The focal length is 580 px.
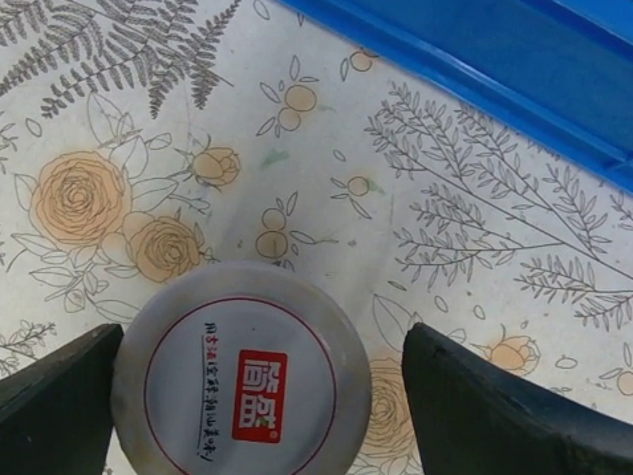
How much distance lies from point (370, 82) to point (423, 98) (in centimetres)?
2.3

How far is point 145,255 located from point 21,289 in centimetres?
5.2

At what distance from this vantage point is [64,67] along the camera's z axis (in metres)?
0.232

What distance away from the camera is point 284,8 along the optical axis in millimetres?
242

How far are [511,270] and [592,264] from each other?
3.3 cm

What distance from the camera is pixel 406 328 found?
0.230 m

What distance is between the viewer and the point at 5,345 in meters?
0.217

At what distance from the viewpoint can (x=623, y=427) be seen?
8.5 centimetres

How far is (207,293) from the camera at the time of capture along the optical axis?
0.128m

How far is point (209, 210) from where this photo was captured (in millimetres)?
230

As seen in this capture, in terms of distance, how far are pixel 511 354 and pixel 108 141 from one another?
0.602 feet

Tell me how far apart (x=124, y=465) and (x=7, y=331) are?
7.1 centimetres

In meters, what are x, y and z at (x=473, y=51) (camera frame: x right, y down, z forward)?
(0.055, -0.066, 0.213)

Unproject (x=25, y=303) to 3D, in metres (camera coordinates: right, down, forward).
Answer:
(-0.117, 0.026, 0.219)

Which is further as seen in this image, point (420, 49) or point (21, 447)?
point (420, 49)

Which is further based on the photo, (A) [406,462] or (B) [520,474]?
(A) [406,462]

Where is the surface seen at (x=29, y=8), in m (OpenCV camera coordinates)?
(-0.120, -0.096, 0.234)

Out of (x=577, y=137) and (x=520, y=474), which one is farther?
(x=577, y=137)

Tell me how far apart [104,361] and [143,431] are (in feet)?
0.061

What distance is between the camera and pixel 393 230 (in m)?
0.235

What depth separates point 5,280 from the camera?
0.220 meters
